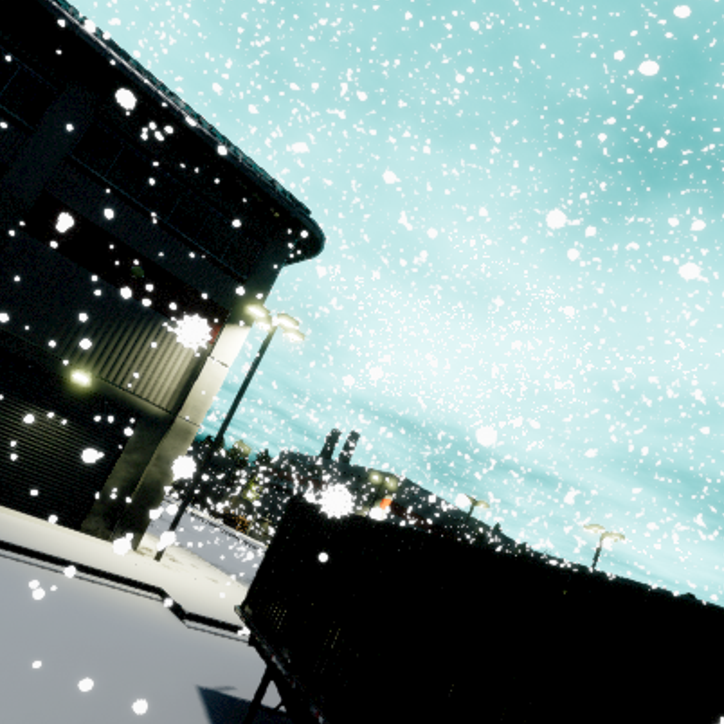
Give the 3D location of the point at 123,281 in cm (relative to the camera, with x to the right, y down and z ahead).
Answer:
(-819, -265, 2075)

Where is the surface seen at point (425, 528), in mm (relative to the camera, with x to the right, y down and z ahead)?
(6196, 16240, 54128)

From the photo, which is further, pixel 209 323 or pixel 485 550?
pixel 209 323

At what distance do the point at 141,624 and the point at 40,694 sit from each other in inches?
211

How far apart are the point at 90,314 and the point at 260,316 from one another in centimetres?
585

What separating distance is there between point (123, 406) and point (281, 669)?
1537 centimetres

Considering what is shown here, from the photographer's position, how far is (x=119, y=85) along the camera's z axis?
65.1 feet

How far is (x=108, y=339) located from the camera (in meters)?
20.4

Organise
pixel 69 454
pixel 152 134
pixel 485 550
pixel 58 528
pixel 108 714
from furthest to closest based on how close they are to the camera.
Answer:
pixel 152 134
pixel 69 454
pixel 58 528
pixel 108 714
pixel 485 550

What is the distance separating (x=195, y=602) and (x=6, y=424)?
873 centimetres

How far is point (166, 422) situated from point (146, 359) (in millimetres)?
2373

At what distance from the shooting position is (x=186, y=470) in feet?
14.7

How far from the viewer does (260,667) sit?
12.8 metres

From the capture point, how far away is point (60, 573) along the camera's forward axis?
1397 cm

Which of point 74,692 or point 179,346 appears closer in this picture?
point 74,692

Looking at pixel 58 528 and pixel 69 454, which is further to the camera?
pixel 69 454

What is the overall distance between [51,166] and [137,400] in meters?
7.88

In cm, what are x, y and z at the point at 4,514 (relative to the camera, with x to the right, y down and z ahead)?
(-1042, 453, 1717)

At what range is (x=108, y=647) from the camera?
10.1 meters

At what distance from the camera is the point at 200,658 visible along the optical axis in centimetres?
1162

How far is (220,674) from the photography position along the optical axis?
36.2 feet

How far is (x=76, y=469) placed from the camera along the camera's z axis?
20.0 meters

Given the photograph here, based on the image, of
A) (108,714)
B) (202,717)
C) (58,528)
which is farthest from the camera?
(58,528)
